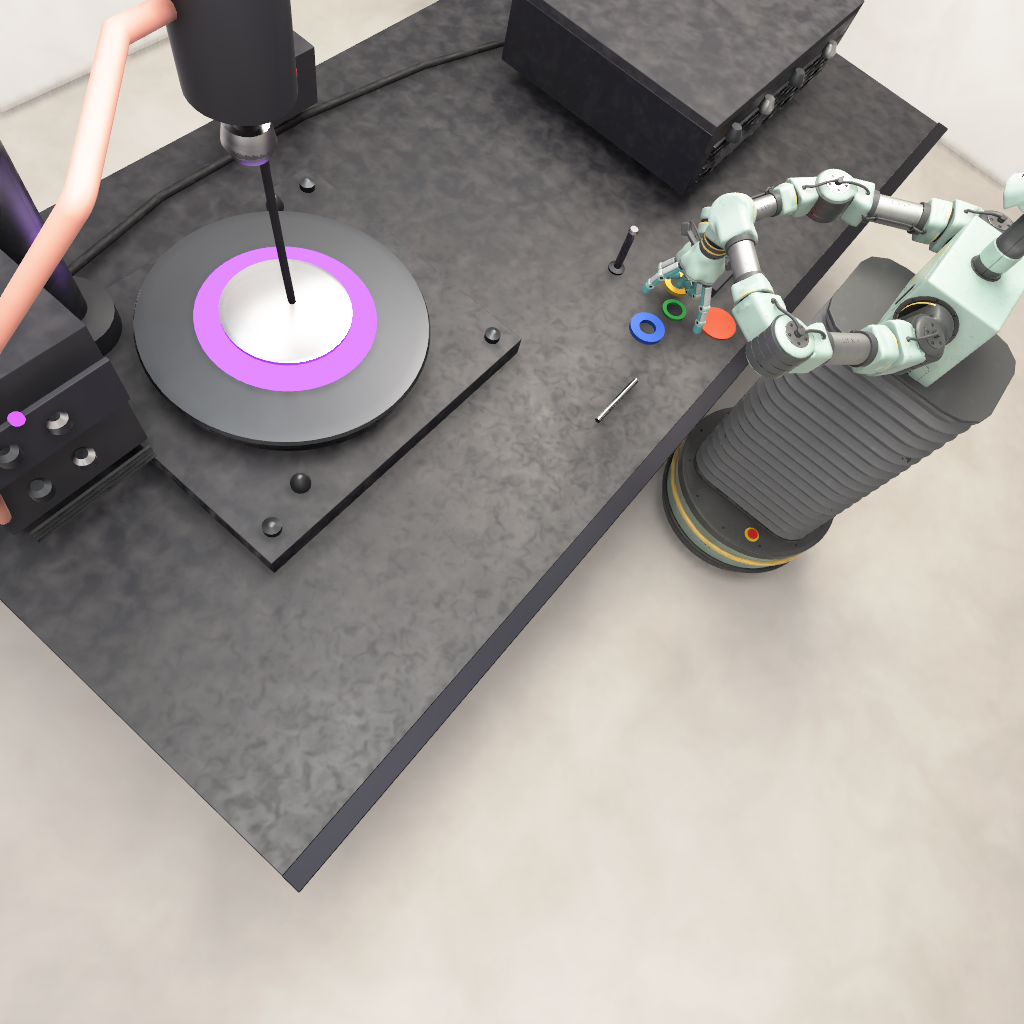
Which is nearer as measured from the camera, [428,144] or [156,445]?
[156,445]

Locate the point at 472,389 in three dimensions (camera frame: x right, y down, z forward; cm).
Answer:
(-8.8, -27.3, 158.4)

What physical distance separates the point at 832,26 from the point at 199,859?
2.84 meters

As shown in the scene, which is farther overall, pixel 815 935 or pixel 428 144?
pixel 815 935

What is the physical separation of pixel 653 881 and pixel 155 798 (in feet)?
4.50

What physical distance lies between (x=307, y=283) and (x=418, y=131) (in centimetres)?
71.8

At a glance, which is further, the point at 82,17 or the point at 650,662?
the point at 82,17

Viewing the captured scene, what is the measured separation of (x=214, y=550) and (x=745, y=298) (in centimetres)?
109.2

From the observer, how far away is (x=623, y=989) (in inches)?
74.27

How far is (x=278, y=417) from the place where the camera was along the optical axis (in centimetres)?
136.6

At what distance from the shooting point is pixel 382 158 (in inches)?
72.34

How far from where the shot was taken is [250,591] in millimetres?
1339

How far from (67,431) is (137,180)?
91.3 centimetres

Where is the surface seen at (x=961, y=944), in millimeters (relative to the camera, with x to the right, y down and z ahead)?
(1332, 1282, 2103)

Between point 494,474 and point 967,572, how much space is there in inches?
81.83

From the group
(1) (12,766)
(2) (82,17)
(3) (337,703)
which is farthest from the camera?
(2) (82,17)

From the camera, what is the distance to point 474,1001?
5.943ft

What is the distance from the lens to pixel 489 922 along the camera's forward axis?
1888 mm

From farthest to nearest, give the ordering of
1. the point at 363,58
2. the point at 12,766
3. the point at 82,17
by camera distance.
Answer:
the point at 82,17 > the point at 363,58 > the point at 12,766

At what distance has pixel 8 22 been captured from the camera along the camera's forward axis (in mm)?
2438

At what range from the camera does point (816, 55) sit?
207.5 cm

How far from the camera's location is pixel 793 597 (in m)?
2.46

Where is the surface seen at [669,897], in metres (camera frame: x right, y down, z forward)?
(0.444, 1.086, 1.998)
